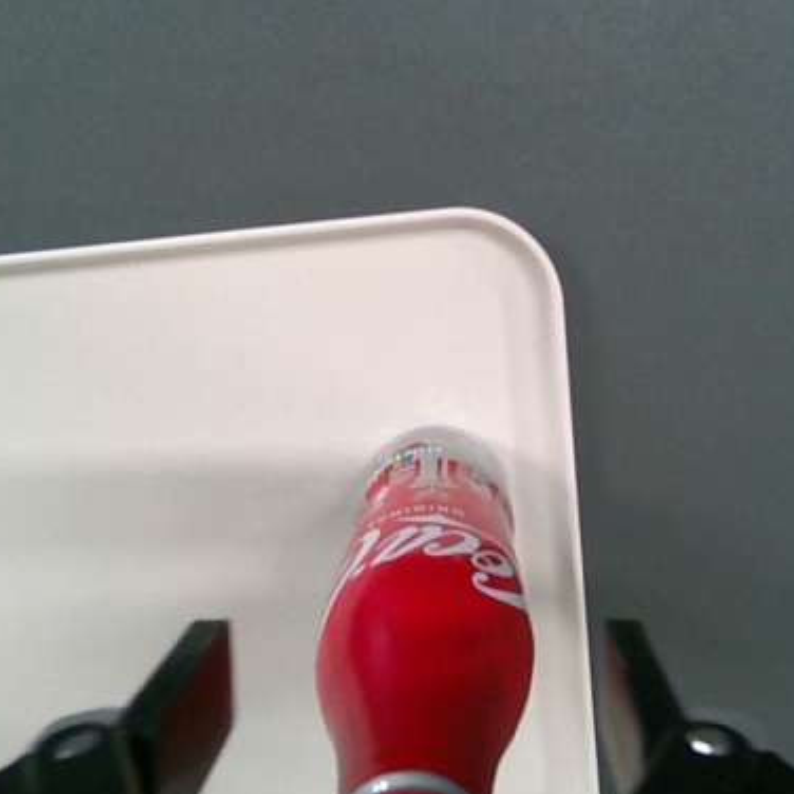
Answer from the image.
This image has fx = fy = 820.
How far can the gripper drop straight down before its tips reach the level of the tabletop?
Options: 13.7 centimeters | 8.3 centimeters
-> 13.7 centimeters
